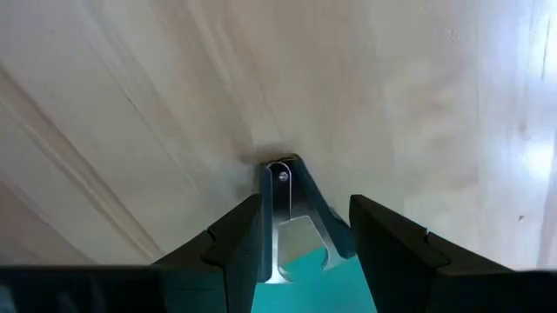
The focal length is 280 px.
Q1. camera to the spot at pixel x=225, y=96 distance pls
Answer in cm. Return JSON.
A1. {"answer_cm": 11.2}

Q2. camera to the spot at pixel x=503, y=231 distance pls
Answer in cm. Return JSON.
A2. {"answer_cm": 18.3}

Q3. camera to the spot at pixel x=101, y=237 distance pls
Answer in cm. Return JSON.
A3. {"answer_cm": 13.3}

Q4. camera to the spot at pixel x=24, y=228 distance pls
Answer in cm. Return JSON.
A4. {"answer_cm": 12.4}

Q5. camera to the spot at pixel x=171, y=121 distance pls
Answer in cm. Return JSON.
A5. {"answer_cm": 11.3}

Q6. camera to the spot at pixel x=311, y=46 distance pls
Answer in cm. Return JSON.
A6. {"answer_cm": 10.8}

Q7. Work out how far the spot at pixel x=331, y=217 is from the spot at pixel x=311, y=46. Answer in cm. Return JSON.
A7. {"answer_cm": 8.0}

Q8. What's the length of the vector from the spot at pixel x=171, y=121 to the spot at pixel x=225, y=96 (cm)? Return JSON.
A8. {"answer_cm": 2.4}

